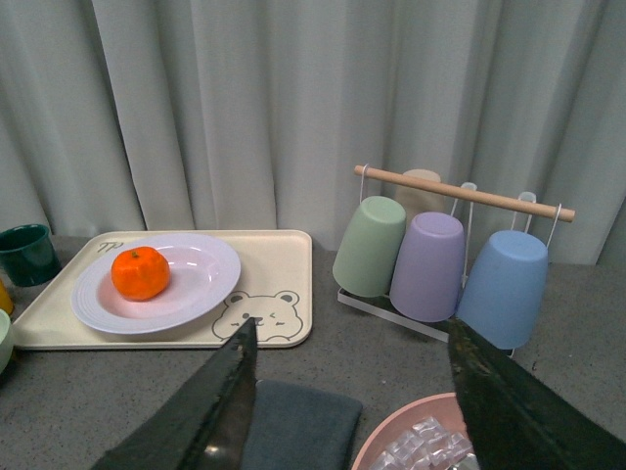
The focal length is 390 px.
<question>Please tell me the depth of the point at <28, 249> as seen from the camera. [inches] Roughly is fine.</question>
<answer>Roughly 22 in</answer>
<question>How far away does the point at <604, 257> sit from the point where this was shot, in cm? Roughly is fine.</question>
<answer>Roughly 63 cm</answer>
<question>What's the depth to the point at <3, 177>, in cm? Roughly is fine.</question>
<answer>Roughly 64 cm</answer>
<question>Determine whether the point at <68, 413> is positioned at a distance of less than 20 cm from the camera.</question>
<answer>Nope</answer>
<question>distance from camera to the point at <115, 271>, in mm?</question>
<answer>Roughly 514 mm</answer>
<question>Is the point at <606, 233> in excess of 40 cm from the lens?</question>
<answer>Yep</answer>
